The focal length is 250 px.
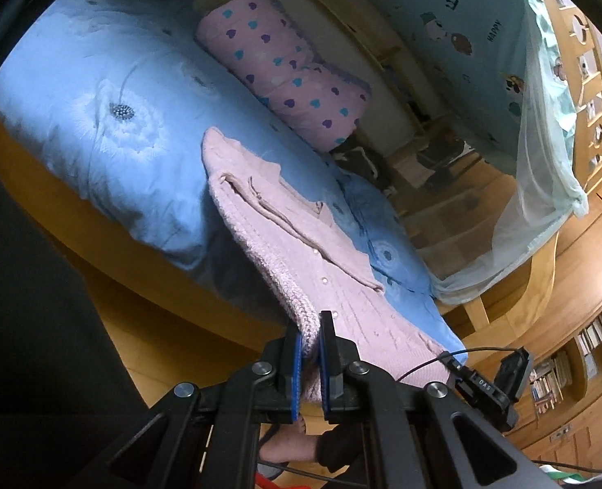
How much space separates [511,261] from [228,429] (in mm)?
1010

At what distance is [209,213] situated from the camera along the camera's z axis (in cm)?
26.8

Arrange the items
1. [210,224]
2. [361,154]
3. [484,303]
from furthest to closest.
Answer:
1. [361,154]
2. [484,303]
3. [210,224]

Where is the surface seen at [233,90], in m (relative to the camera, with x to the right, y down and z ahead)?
(-0.235, -0.528, 0.725)

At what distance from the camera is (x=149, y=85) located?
13.08 inches

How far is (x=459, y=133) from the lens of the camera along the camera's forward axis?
1293mm

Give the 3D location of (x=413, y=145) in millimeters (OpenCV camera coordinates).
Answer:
(806, -723, 1597)

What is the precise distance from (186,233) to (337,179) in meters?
0.987

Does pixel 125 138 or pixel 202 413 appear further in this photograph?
pixel 125 138

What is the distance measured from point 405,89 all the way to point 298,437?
181.1cm

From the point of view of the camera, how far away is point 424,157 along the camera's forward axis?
1.480 metres

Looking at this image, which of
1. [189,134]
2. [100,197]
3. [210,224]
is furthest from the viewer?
[189,134]

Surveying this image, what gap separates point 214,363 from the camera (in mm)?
556

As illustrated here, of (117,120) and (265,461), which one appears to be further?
(265,461)

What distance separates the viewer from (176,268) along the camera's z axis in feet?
0.926

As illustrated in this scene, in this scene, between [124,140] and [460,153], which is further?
[460,153]

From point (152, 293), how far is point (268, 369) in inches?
11.71

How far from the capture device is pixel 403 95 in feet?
4.321

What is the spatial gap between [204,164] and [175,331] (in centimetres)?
40.7

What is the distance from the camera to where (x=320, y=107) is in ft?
3.070

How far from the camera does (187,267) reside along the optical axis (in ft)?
0.827

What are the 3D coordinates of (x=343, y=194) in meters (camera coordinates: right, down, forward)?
(0.181, -0.212, 1.050)

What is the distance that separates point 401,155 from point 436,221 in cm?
73.5
